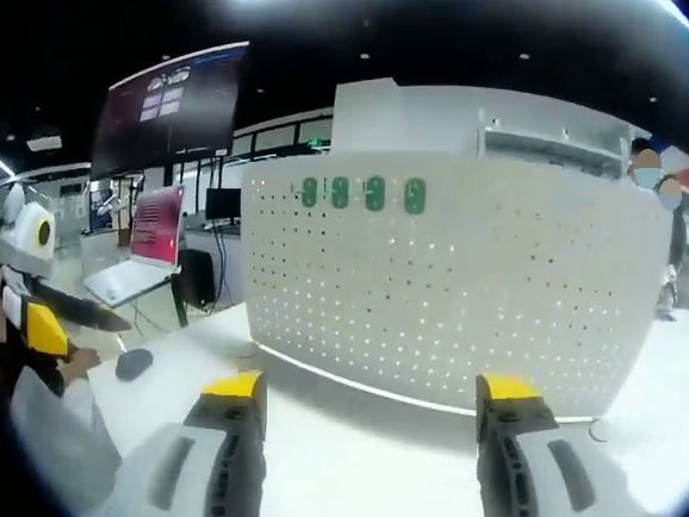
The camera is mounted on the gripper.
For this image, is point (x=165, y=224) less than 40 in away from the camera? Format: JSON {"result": true}
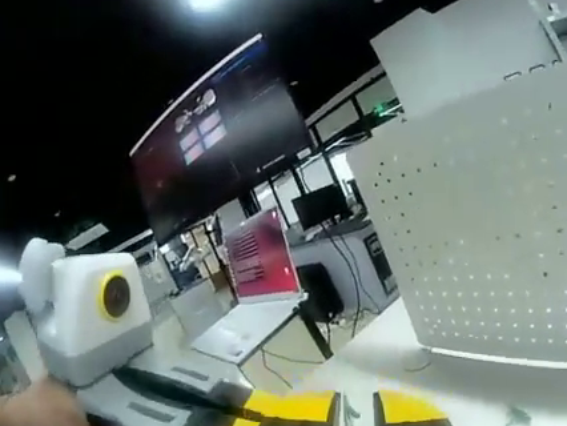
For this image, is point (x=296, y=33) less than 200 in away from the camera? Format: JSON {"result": true}
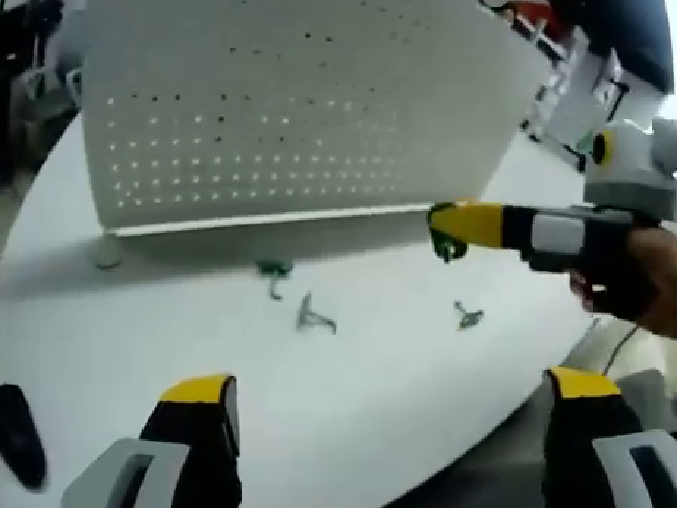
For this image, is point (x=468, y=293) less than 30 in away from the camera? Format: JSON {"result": true}
